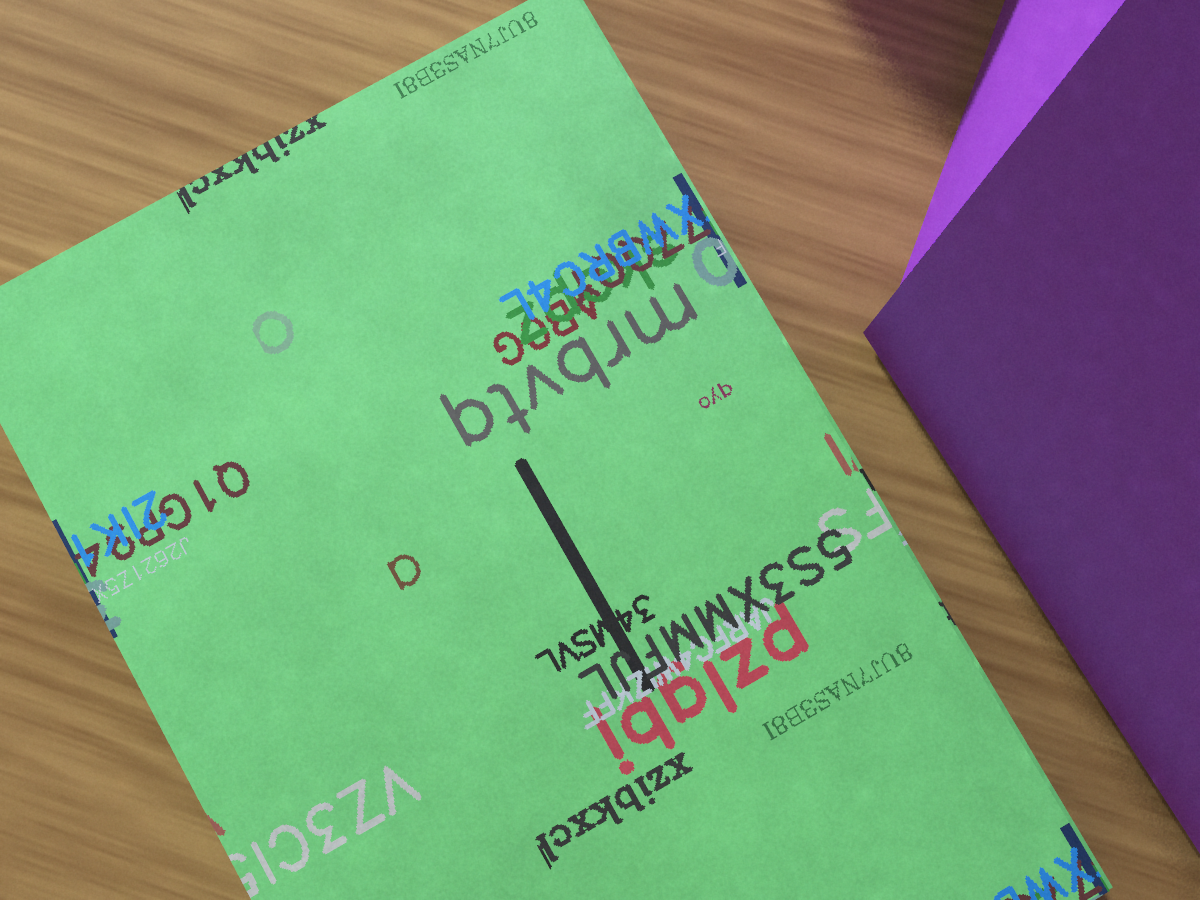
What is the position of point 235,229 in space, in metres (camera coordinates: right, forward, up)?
(-0.069, 0.304, 0.042)

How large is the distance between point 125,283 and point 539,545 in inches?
3.64

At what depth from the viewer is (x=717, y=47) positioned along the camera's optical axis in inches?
12.65

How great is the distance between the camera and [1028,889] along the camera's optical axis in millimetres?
288

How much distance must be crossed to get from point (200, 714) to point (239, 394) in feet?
0.194

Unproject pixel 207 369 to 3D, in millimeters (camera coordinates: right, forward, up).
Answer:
(-73, 301, 15)

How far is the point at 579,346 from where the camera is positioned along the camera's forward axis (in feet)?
0.989

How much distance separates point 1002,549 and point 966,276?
84mm

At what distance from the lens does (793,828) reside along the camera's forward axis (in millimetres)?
290

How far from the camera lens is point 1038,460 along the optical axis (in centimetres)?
25.7

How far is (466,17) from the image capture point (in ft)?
1.057

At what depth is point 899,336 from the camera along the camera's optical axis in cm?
28.9

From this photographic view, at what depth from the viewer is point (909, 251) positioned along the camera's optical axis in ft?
1.036

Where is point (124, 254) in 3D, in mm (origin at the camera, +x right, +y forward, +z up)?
(-90, 304, 37)

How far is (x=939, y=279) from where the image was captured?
25.2 centimetres

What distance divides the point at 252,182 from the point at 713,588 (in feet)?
0.380

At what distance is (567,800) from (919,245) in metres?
0.123

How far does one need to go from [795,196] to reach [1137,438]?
11.8 centimetres
